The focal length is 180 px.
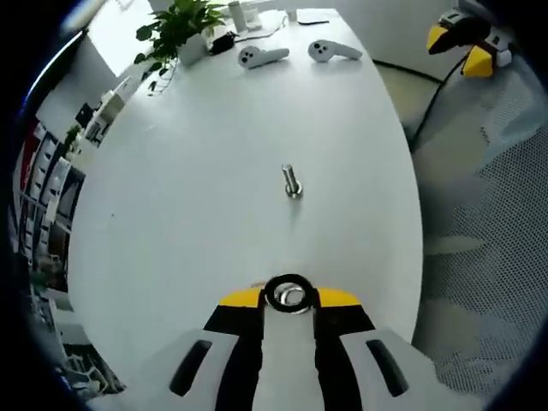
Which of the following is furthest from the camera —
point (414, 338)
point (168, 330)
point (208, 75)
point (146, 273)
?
point (208, 75)

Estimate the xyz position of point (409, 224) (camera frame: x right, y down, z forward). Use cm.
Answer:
(15.3, 2.0, 18.5)

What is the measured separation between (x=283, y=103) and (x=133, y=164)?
0.39 meters

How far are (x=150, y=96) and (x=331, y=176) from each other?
0.80 metres

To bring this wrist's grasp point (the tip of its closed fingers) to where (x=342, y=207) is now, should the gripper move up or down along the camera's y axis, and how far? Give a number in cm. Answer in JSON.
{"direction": "up", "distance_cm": 5.1}

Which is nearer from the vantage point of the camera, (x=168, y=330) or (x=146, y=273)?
(x=168, y=330)

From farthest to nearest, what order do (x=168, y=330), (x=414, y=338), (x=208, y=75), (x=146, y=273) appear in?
(x=208, y=75) → (x=146, y=273) → (x=168, y=330) → (x=414, y=338)

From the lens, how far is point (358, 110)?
256mm

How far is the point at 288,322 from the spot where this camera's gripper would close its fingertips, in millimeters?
93

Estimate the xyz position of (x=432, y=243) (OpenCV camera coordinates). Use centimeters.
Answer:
(19.3, 4.6, 17.6)

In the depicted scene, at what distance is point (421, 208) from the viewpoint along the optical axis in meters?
0.19

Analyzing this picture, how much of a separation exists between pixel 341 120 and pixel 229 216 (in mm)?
220

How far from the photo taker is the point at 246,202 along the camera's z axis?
9.11 inches

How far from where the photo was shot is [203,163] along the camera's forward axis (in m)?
0.27

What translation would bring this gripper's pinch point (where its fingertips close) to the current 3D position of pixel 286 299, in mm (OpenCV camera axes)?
(4, 50, 59)

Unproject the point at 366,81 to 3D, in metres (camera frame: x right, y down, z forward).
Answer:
(0.168, -0.264, 0.283)

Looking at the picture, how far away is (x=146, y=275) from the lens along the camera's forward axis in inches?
8.80

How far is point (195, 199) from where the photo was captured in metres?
0.25

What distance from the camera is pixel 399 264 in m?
0.17

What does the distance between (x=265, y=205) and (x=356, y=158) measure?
136 millimetres

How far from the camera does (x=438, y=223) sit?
179 mm

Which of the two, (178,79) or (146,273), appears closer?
(146,273)

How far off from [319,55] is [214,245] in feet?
1.50

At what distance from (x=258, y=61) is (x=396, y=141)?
1.248ft

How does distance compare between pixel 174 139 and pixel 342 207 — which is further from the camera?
pixel 174 139

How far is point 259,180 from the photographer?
0.783ft

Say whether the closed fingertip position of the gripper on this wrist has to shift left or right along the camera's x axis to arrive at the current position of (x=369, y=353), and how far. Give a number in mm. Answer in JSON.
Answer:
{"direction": "right", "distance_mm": 32}
